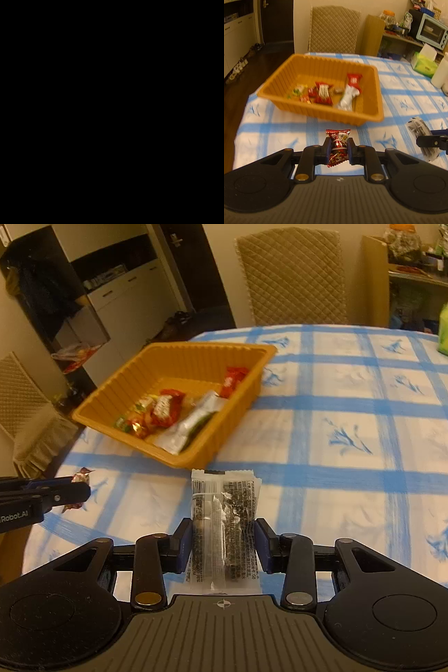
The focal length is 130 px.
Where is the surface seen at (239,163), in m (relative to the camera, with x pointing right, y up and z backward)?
(-0.207, -0.112, -0.201)

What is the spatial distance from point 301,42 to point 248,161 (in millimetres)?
1290

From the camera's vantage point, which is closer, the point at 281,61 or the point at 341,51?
the point at 341,51

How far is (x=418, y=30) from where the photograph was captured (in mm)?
835

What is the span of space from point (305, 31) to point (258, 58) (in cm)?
151.6

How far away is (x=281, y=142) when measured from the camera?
0.25 meters

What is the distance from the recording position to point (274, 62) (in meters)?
1.89

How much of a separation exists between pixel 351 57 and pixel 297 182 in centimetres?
55.5

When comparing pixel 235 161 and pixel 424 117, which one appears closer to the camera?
pixel 235 161

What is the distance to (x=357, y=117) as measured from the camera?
0.761 ft

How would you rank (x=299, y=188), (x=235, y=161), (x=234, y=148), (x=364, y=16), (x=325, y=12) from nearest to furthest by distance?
(x=299, y=188)
(x=235, y=161)
(x=325, y=12)
(x=234, y=148)
(x=364, y=16)

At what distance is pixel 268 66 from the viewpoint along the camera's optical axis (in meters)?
1.81

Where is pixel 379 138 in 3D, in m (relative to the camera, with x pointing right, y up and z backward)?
(0.099, -0.062, -0.278)

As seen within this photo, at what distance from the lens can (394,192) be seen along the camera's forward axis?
0.05 metres

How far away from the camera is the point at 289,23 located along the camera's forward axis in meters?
2.15

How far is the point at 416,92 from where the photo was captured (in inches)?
16.43

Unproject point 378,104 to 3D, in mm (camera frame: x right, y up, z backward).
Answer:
(88, 16, -259)

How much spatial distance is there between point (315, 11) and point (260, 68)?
1.45 metres

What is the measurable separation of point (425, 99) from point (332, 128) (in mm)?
371

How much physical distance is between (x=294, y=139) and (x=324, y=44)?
1006mm

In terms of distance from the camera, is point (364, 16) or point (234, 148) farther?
point (364, 16)

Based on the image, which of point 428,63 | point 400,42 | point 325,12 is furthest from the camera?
point 400,42

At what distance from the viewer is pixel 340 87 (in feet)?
1.18
